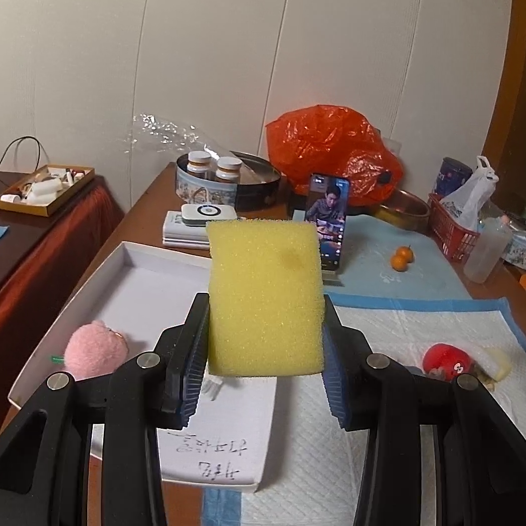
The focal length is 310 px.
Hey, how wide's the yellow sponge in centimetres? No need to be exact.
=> About 4 centimetres.
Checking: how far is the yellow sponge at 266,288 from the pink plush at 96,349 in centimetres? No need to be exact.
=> About 26 centimetres.
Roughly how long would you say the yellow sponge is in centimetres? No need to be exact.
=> About 6 centimetres.
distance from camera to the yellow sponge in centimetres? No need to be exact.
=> About 10 centimetres.
